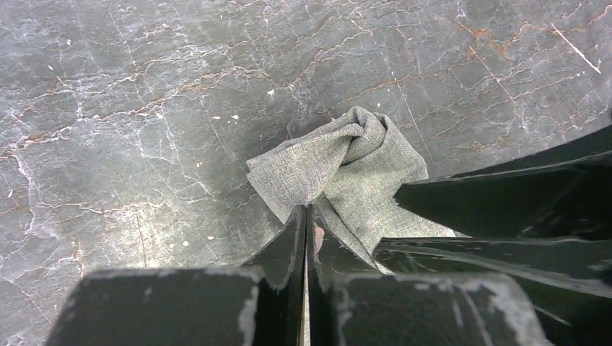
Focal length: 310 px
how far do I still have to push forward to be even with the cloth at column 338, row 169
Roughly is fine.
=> Roughly 33 mm.
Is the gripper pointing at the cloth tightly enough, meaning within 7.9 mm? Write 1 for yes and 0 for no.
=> 0
